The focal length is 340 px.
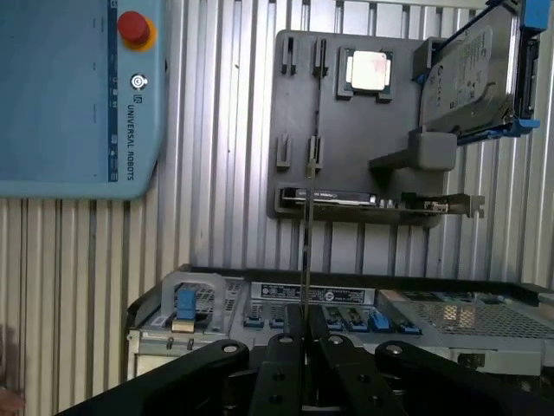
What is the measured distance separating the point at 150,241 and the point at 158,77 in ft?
0.60

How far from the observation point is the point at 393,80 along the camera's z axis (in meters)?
0.39

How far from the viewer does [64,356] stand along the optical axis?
40.1 cm

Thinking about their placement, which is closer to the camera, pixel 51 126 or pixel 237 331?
pixel 237 331

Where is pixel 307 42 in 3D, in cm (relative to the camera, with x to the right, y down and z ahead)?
(3.6, -19.5, 39.0)

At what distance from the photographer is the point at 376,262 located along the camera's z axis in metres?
0.41

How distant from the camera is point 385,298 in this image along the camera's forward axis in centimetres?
36.2

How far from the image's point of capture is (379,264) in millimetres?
411

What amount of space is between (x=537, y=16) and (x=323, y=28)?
218 millimetres

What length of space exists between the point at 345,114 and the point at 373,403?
0.36 metres

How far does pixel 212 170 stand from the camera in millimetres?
402

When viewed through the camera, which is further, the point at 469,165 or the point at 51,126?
the point at 469,165

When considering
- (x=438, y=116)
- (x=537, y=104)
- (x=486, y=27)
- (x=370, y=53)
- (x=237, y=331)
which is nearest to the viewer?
(x=237, y=331)

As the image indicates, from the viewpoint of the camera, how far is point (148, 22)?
13.83 inches

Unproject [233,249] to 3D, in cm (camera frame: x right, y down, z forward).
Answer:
(-5.1, 4.4, 40.4)

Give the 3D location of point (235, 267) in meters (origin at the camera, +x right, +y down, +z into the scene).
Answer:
(-0.049, 0.066, 0.406)

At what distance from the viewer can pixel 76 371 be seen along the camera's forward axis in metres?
0.40

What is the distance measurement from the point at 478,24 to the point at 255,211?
0.28 metres

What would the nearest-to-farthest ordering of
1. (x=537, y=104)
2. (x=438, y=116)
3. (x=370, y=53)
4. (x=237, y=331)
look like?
(x=237, y=331)
(x=438, y=116)
(x=370, y=53)
(x=537, y=104)

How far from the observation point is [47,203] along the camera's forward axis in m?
0.40

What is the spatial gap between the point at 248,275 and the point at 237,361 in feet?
0.99

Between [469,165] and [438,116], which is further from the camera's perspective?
[469,165]

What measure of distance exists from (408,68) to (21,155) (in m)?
0.44
